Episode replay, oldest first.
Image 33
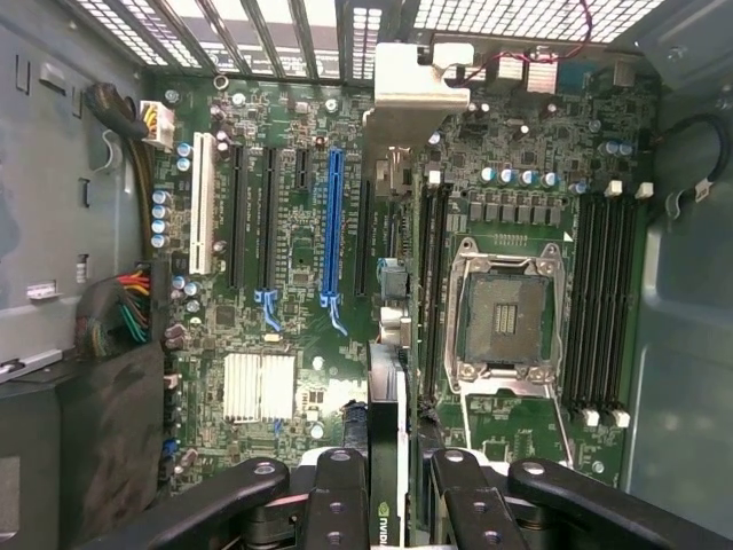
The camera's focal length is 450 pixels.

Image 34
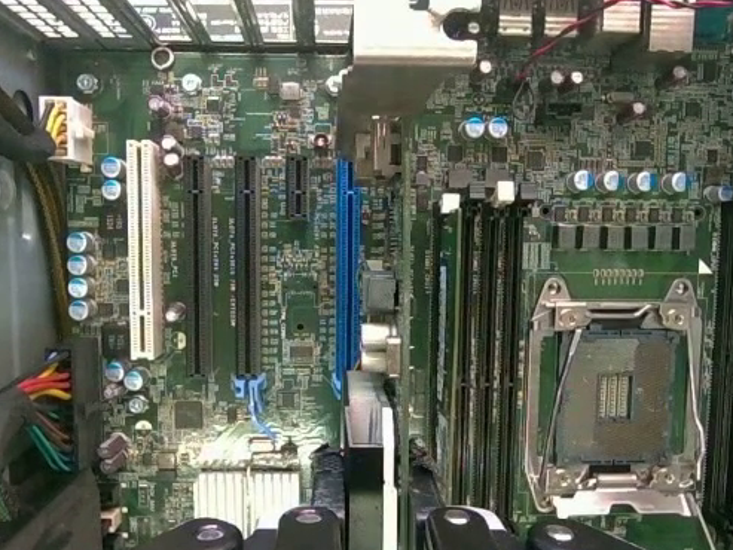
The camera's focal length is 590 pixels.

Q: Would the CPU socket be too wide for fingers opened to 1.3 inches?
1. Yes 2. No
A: 1
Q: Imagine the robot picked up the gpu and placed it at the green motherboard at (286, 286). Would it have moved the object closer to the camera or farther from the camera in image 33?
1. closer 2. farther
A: 2
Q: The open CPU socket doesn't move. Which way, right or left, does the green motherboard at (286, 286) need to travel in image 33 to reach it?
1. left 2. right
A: 2
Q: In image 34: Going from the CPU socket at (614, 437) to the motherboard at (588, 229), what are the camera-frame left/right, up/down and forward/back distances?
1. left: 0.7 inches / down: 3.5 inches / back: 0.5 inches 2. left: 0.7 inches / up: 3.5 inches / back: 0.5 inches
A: 2
